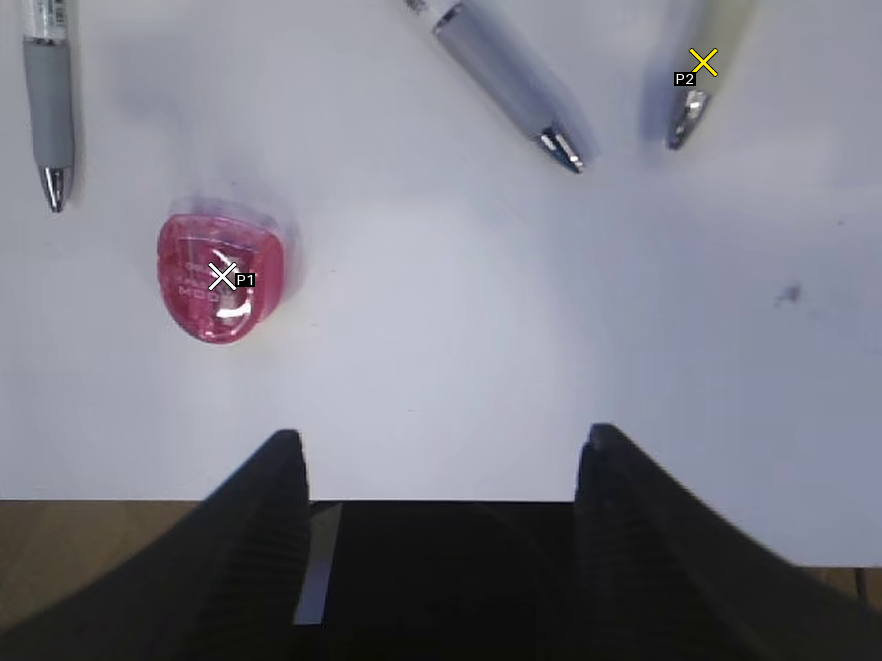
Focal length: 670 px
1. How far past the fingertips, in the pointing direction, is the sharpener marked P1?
10.4 cm
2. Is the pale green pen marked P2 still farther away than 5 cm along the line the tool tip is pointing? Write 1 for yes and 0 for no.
1
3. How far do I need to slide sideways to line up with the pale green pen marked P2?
Right 7.1 cm
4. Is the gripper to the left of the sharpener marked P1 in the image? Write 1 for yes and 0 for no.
0
